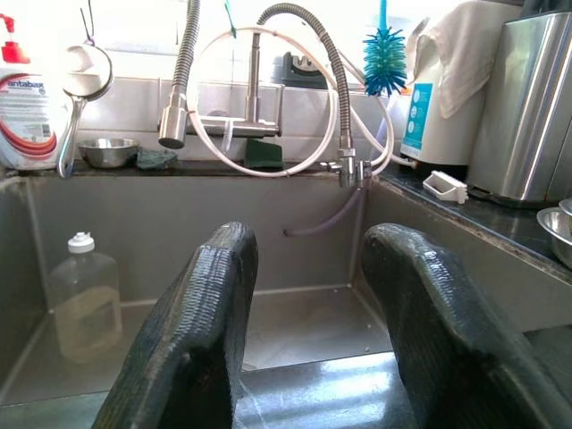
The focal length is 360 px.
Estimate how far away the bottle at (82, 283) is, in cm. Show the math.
Actual size ≈ 17.1 cm
Opposite edges: (79, 232), (88, 360)
Size in pixels = √((88 - 79)² + (360 - 232)²) = 128 px
Depth = focal length × actual size / size in pixels = 360 × 17.1 / 128 = 48.1 cm
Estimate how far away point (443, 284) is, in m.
0.065
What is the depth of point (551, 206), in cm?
47.4
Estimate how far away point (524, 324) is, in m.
0.331
